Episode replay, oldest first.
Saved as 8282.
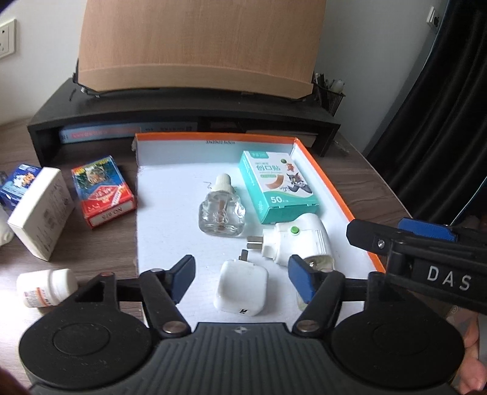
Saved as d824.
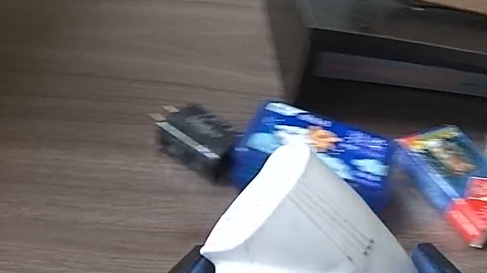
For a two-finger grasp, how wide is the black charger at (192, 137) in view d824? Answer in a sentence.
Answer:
The physical width of the black charger at (192, 137) in view d824 comes out to 3.7 cm.
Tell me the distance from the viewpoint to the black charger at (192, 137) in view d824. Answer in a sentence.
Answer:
The black charger at (192, 137) in view d824 appears at a camera distance of 28.4 cm.
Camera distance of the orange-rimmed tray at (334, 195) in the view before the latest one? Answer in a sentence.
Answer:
Along the camera's viewing axis, the orange-rimmed tray at (334, 195) in the view before the latest one is 25.6 cm out.
